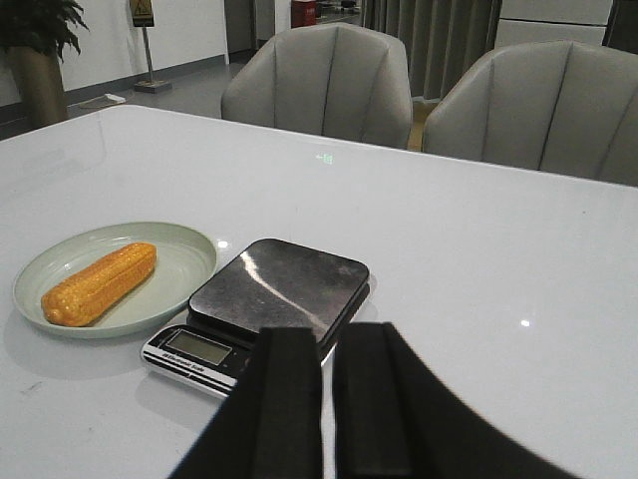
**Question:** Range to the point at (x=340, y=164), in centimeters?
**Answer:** About 84.5 centimeters.

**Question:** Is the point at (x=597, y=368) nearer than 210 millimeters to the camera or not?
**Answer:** No.

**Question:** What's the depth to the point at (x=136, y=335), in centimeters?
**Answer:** About 45.8 centimeters.

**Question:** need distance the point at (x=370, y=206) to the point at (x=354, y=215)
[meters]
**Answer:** About 0.038 meters.

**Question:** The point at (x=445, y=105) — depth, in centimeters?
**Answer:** About 107.3 centimeters.

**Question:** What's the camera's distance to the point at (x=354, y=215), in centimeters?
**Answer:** About 67.9 centimeters.

